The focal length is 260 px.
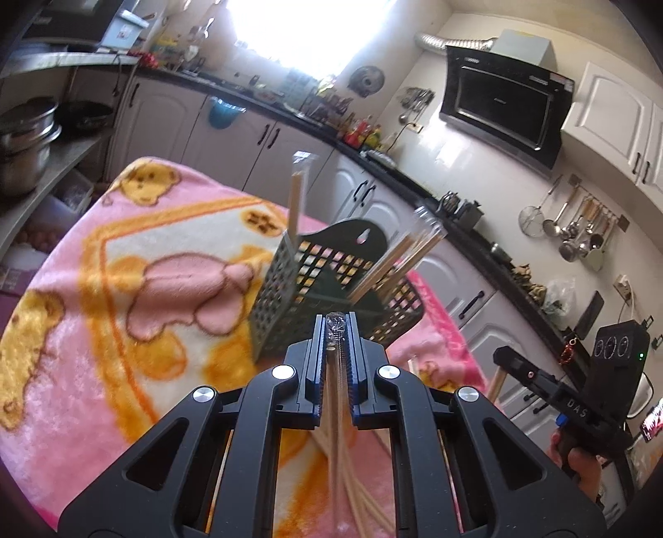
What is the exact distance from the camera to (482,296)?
0.746m

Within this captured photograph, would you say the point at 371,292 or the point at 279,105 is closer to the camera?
the point at 371,292

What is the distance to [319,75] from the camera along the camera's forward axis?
1577 mm

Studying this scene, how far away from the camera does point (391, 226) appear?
109.5cm

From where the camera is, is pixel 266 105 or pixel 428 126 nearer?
pixel 266 105

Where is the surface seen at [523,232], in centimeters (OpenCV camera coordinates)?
(102.0, -16.4, 106.5)

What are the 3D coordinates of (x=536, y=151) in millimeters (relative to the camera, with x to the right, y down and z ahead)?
(1086, -595, 921)

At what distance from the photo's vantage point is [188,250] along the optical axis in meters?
0.316

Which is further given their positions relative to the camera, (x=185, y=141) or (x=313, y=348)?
(x=185, y=141)

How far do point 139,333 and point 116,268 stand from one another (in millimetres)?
92

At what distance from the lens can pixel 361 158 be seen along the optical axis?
1255 millimetres

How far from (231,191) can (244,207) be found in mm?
64

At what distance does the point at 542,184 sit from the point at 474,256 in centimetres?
79.6

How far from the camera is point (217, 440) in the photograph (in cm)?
5.9

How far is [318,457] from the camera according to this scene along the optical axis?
19.0cm

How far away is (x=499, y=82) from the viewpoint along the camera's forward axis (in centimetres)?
91.9

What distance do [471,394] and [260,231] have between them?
44.5cm
